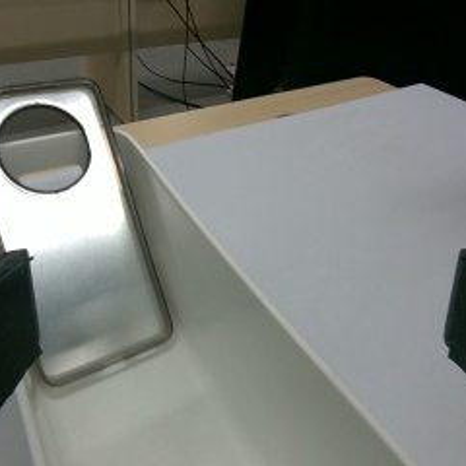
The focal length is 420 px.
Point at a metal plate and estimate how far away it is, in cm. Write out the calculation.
Position in the image: (74, 222)
Edges: (20, 88), (106, 364)
Span in the image = √((106 - 20)² + (364 - 88)²) = 289 px
True span ≈ 16.3 cm
Depth = focal length × true span / span in the image = 420 × 16.3 / 289 = 23.7 cm
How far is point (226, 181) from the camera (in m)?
0.402
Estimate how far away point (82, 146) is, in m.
0.259
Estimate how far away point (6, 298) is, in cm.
7.8
